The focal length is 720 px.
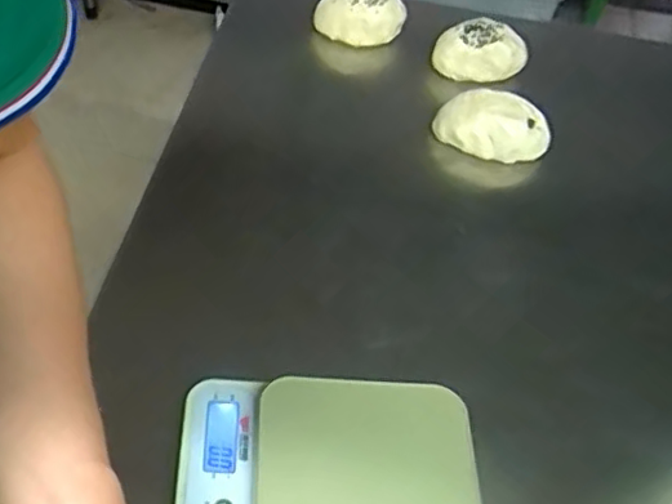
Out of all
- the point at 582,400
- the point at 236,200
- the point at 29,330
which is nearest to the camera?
the point at 29,330

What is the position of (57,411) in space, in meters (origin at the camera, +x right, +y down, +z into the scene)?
(-0.130, 0.074, 0.317)

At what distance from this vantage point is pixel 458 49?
0.781m

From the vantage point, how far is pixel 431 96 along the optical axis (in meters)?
0.828

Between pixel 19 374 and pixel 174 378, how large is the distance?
0.501 meters

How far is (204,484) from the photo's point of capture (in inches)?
17.65

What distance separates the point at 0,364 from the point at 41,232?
0.229 ft

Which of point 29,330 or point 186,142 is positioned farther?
point 186,142

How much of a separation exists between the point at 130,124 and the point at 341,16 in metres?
1.324

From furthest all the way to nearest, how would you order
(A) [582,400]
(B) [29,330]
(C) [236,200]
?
(C) [236,200] → (A) [582,400] → (B) [29,330]

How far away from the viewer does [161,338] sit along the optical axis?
81.6cm

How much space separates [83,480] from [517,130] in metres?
0.526

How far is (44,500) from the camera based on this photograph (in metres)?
0.293

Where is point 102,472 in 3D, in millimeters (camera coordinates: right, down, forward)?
(-107, 101, 312)

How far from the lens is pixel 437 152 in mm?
744

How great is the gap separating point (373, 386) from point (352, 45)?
43.6 centimetres

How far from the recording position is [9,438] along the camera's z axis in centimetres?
30.4

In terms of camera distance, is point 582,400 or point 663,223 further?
point 663,223

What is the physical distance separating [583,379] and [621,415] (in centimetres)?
4.2

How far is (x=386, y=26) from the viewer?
81.4 centimetres

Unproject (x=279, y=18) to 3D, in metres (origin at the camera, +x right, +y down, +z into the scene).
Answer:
(-0.068, -0.259, 0.843)

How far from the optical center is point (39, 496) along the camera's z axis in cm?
29.3
